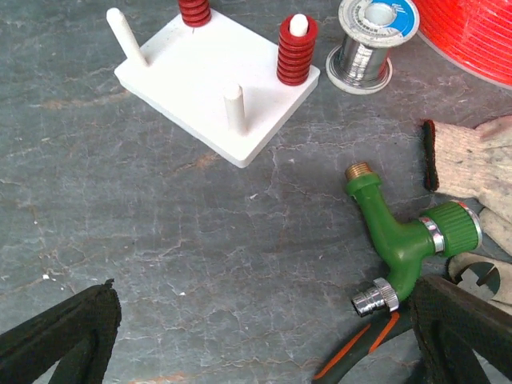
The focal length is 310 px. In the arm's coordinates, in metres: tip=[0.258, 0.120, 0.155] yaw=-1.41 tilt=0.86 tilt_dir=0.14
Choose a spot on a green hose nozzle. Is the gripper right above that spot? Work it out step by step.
Green hose nozzle: pixel (446, 231)
Spot straight below the gripper: (256, 309)
Error right in the image ≈ 0.133 m
Error up in the image ≈ 0.049 m
Image right, in the arm's axes = (cos(yaw), sin(yaw)) = (cos(-1.41), sin(-1.41)) = (0.160, -0.987)
Image up, in the arm's axes = (-sin(yaw), cos(yaw)) = (0.987, 0.160)
Move = error right · image right + error up · image up = 0.133 · (0.160, -0.987) + 0.049 · (0.987, 0.160) = (0.070, -0.123) m
Goal = tip + move = (0.258, 0.120) + (0.070, -0.123) = (0.328, -0.003) m
Distance to move = √(0.070² + (-0.123)²) = 0.142 m
Lined up (within 0.02 m)? 0.142 ≥ 0.02, so no
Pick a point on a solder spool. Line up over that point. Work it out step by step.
Solder spool: pixel (378, 26)
Spot straight below the gripper: (256, 309)
Error right in the image ≈ 0.098 m
Error up in the image ≈ 0.209 m
Image right, in the arm's axes = (cos(yaw), sin(yaw)) = (cos(-1.41), sin(-1.41)) = (0.160, -0.987)
Image up, in the arm's axes = (-sin(yaw), cos(yaw)) = (0.987, 0.160)
Move = error right · image right + error up · image up = 0.098 · (0.160, -0.987) + 0.209 · (0.987, 0.160) = (0.222, -0.063) m
Goal = tip + move = (0.258, 0.120) + (0.222, -0.063) = (0.480, 0.057) m
Distance to move = √(0.222² + (-0.063)²) = 0.231 m
Lined up before the move (within 0.02 m)? 0.231 ≥ 0.02, so no
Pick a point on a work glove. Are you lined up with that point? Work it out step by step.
Work glove: pixel (468, 160)
Spot straight below the gripper: (256, 309)
Error right in the image ≈ 0.179 m
Error up in the image ≈ 0.115 m
Image right, in the arm's axes = (cos(yaw), sin(yaw)) = (cos(-1.41), sin(-1.41)) = (0.160, -0.987)
Image up, in the arm's axes = (-sin(yaw), cos(yaw)) = (0.987, 0.160)
Move = error right · image right + error up · image up = 0.179 · (0.160, -0.987) + 0.115 · (0.987, 0.160) = (0.142, -0.158) m
Goal = tip + move = (0.258, 0.120) + (0.142, -0.158) = (0.400, -0.038) m
Distance to move = √(0.142² + (-0.158)²) = 0.212 m
Lined up (within 0.02 m)? 0.212 ≥ 0.02, so no
